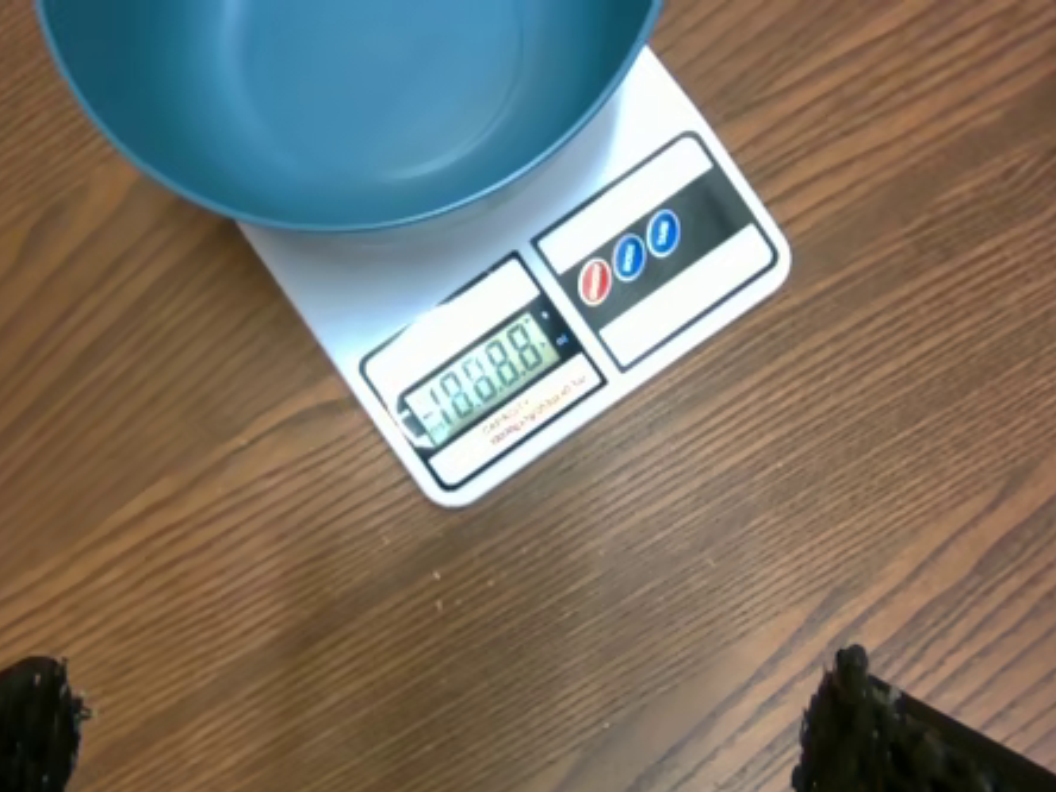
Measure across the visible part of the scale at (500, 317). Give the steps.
True size ≈ 15.1 cm
Edges: (343, 374), (706, 126)
Size in the image = √((706 − 343)² + (374 − 126)²) = 440 px
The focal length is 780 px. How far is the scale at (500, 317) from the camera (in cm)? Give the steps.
Depth = focal length × true size ÷ size in the image = 780 × 15.1 ÷ 440 = 26.8 cm
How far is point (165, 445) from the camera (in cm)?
29.2
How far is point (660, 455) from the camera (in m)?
0.28
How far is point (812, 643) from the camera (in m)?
0.27
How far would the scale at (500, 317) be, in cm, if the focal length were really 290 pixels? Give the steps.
Depth = focal length × true size ÷ size in the image = 290 × 15.1 ÷ 440 = 10.0 cm
